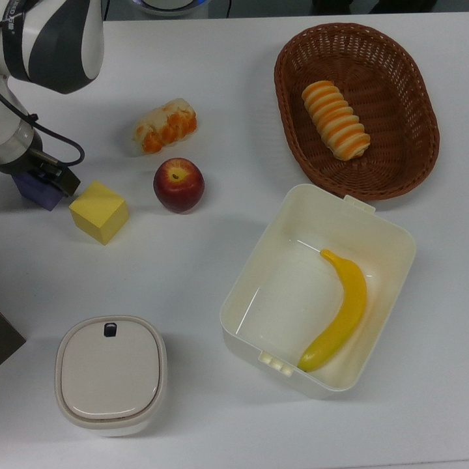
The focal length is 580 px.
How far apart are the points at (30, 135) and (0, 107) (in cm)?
9.2
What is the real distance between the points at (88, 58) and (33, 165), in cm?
20.9
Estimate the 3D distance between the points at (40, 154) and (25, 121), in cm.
8.1
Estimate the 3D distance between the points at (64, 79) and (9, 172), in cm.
19.8
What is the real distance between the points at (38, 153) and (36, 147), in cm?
1.0
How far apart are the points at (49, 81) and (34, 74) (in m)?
0.018
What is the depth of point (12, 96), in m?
0.682
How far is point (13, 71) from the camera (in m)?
0.646
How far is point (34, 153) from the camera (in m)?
0.767
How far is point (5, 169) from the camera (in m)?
0.763
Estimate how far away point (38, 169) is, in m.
0.798
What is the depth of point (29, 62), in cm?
62.6
